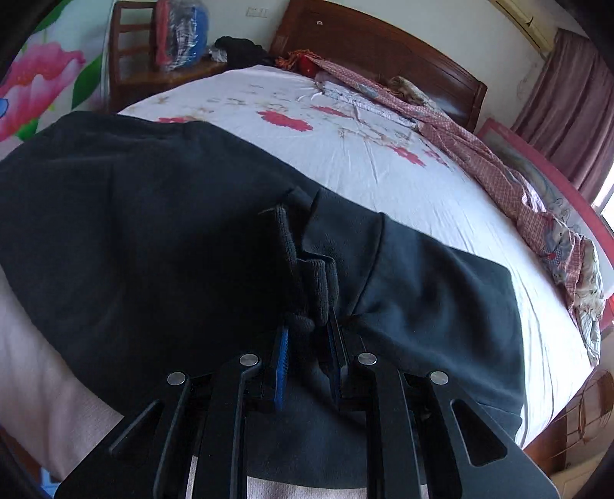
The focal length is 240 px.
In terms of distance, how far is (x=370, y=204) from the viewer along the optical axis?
259 millimetres

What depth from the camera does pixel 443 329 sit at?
0.141 meters

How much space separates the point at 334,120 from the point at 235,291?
499 mm

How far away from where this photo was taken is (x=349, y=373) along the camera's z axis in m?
0.069

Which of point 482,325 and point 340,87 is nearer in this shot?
point 482,325

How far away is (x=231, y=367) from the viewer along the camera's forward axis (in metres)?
0.066

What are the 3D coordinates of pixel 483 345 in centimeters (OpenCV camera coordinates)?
(13.7, 6.8, 13.7)

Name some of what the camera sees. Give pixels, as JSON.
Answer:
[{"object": "pants", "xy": [115, 230]}, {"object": "bunched leg cuffs", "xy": [310, 284]}]

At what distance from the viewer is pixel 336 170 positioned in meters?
0.292

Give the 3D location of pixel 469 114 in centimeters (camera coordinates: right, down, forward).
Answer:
(152.5, -133.8, 152.2)

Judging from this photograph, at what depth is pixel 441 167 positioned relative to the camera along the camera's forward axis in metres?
0.561

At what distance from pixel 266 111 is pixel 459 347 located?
465 mm

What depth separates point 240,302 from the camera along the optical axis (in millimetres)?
119

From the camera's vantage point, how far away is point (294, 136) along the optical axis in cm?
32.9

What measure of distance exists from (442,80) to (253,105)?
201.0cm

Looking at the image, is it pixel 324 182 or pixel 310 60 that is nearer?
pixel 324 182

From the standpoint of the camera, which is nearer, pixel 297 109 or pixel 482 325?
pixel 482 325

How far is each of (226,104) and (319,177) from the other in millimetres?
277
